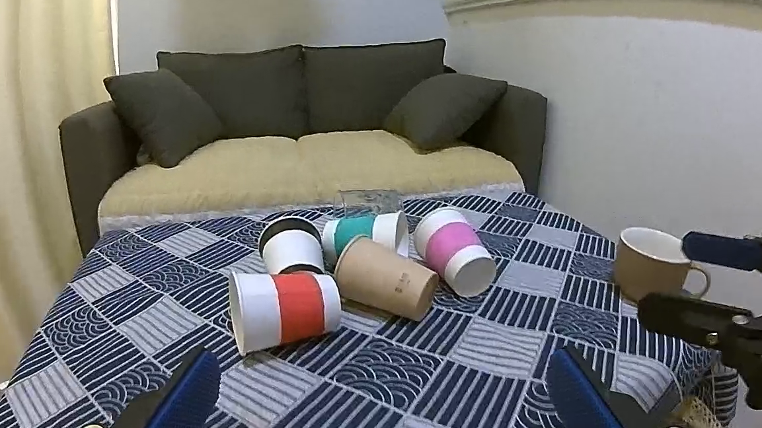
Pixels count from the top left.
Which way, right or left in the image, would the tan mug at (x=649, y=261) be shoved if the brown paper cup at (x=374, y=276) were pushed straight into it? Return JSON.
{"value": "right"}
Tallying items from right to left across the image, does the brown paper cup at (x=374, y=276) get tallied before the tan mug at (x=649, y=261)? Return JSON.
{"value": "no"}
